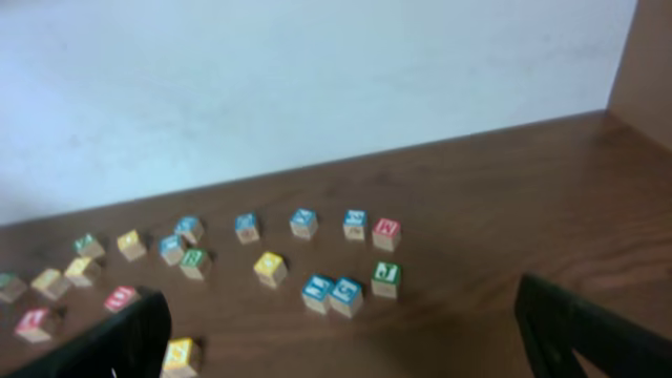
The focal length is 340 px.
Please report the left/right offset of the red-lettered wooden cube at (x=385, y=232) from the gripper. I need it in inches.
2.8 inches right, more or less.

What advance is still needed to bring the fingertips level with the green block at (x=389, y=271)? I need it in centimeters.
26.4 centimeters in the pointing direction.

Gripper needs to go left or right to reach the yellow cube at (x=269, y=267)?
I'd say left.

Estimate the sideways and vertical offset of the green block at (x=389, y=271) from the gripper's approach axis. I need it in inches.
Move the gripper 2.6 inches right and 7.6 inches down.

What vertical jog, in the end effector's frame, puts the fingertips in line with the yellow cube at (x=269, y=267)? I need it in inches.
Shift 8.4 inches down.

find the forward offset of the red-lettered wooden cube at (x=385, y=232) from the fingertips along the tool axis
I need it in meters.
Something like 0.326 meters.

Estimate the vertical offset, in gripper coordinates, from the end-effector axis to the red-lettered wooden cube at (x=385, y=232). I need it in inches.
Move 7.0 inches down.

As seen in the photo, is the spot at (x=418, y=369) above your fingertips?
No.

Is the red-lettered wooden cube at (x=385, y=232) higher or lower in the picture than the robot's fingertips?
The red-lettered wooden cube at (x=385, y=232) is higher in the picture.

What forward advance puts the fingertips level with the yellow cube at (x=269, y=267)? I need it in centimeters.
Roughly 29.4 centimeters.

